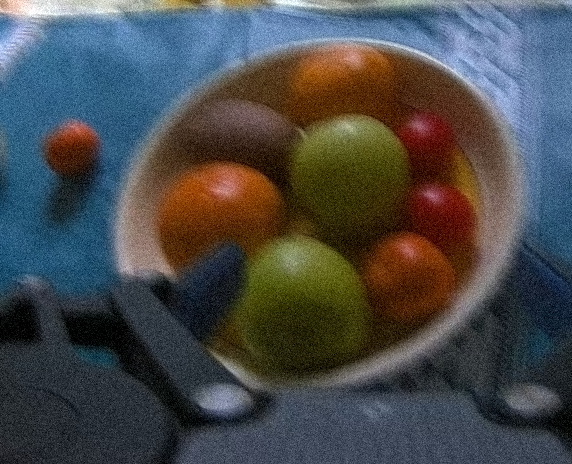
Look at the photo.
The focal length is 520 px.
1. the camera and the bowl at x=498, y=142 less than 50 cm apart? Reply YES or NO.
YES
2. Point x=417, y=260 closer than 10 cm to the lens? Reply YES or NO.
NO
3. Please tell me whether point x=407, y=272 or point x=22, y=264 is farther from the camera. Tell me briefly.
It would be point x=22, y=264.
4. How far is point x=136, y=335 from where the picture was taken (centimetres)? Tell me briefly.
It's 8.2 cm away.
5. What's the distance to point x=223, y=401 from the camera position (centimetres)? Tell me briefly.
It's about 6.5 cm away.
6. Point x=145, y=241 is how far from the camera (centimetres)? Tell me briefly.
Somewhere near 26.6 cm.
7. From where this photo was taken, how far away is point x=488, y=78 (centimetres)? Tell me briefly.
Close to 29.5 cm.
